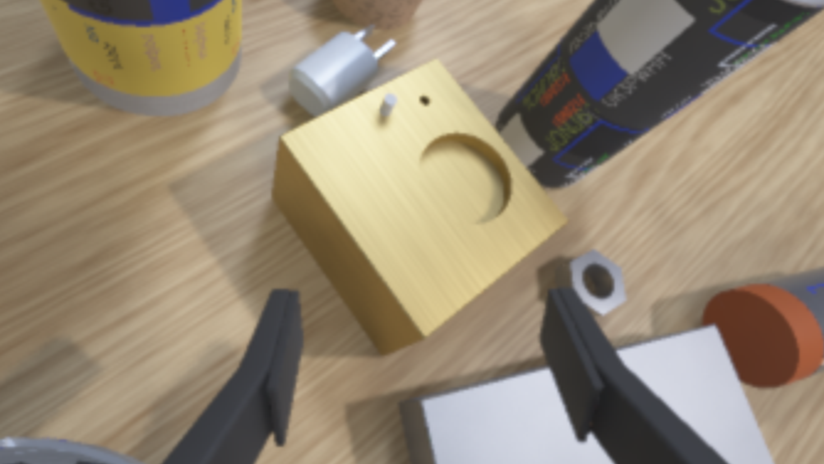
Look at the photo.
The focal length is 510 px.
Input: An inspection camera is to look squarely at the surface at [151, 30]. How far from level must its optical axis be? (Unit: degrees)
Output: Around 0 degrees
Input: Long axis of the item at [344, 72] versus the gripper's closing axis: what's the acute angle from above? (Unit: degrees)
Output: Around 50 degrees
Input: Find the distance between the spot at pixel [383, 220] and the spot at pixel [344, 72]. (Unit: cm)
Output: Around 9 cm
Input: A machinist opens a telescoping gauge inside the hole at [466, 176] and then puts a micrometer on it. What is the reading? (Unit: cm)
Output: Around 4 cm
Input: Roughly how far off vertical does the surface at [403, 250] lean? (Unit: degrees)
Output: Around 90 degrees
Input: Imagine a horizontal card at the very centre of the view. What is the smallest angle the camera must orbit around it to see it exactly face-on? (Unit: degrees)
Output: Around 26 degrees
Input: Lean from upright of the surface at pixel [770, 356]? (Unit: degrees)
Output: Around 0 degrees
